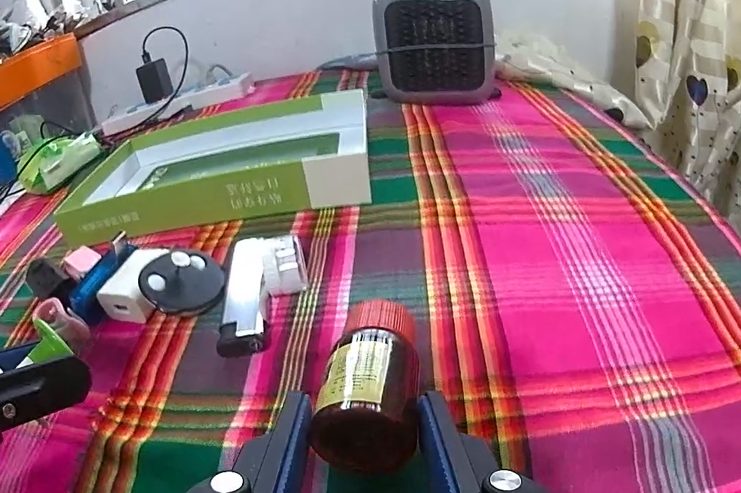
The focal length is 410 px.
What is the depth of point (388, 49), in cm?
34.8
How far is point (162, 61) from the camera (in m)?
0.520
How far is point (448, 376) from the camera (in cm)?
15.3
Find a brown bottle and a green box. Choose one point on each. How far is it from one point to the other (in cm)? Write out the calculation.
Brown bottle: at (365, 429), depth ≈ 10.9 cm
Green box: at (141, 177), depth ≈ 34.8 cm
Difference across the image ≈ 26.3 cm
Depth difference = 34.8 − 10.9 = 23.9 cm
Total distance = √(difference across the image² + depth difference²) = √(26.3² + 23.9²) = 35.5 cm
